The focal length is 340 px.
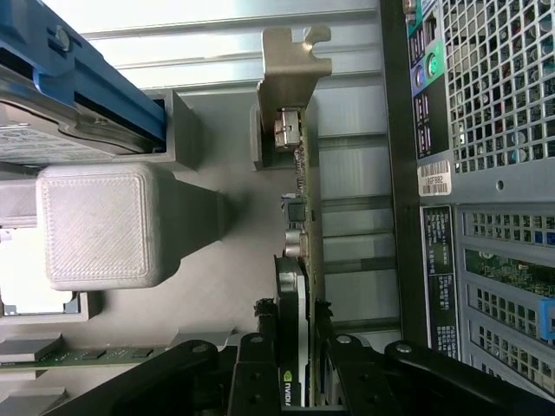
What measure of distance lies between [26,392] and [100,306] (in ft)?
0.239

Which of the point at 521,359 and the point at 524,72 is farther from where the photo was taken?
the point at 521,359

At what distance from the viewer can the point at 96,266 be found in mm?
74

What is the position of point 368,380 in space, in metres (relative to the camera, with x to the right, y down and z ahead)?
(0.022, 0.041, 0.081)

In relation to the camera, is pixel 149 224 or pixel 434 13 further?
pixel 434 13

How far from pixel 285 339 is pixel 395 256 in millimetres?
109

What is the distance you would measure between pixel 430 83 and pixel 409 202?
0.217 feet

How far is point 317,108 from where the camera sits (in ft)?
0.711

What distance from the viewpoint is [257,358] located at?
0.094m

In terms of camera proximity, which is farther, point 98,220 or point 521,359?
point 521,359

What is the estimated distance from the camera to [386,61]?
0.199 m

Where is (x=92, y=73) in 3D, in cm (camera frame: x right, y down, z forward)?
(-5.8, -4.4, 10.6)

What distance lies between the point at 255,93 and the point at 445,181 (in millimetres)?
122

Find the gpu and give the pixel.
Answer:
(309, 208)

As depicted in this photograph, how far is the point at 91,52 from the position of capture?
0.106 metres

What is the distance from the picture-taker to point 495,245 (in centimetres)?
16.3

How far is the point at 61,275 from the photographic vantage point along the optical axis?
7.4 cm

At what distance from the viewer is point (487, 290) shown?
0.173 m
